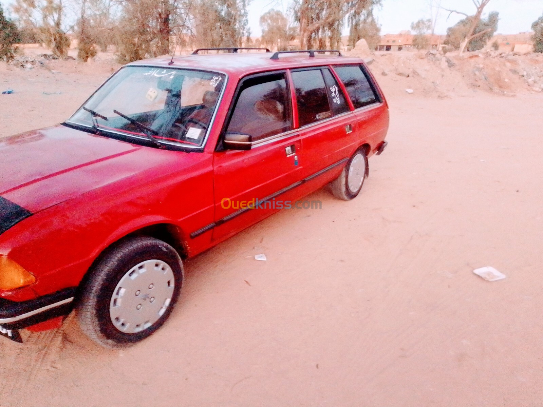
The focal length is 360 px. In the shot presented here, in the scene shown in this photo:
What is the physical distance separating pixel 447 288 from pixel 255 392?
1.90 meters

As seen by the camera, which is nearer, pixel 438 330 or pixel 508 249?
pixel 438 330

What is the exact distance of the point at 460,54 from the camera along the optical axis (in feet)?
80.0

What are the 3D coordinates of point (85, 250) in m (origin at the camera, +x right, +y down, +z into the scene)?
(-0.99, 0.25, 1.95)

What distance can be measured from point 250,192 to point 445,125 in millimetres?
8820

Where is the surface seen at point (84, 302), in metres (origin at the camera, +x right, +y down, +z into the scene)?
(-1.05, 0.55, 2.05)

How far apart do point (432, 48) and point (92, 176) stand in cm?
5438

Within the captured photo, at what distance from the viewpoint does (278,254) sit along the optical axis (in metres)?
3.53

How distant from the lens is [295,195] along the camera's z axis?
3.61m

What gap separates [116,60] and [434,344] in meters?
22.3

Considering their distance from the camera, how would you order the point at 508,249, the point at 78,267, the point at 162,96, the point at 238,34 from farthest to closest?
the point at 238,34
the point at 508,249
the point at 162,96
the point at 78,267

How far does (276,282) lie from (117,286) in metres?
1.37

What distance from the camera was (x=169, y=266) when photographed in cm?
245

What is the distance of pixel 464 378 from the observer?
2256mm

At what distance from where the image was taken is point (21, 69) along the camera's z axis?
17.6 m

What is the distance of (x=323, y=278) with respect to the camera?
3.19 meters

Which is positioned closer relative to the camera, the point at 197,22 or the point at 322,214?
the point at 322,214

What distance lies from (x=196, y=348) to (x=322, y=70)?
2918mm

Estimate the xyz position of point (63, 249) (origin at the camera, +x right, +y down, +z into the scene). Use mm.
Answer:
(-1065, 234, 1867)

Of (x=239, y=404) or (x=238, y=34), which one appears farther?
(x=238, y=34)

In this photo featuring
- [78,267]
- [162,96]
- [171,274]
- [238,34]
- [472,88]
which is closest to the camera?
[78,267]

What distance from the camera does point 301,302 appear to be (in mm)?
2877

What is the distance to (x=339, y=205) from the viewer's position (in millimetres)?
4645
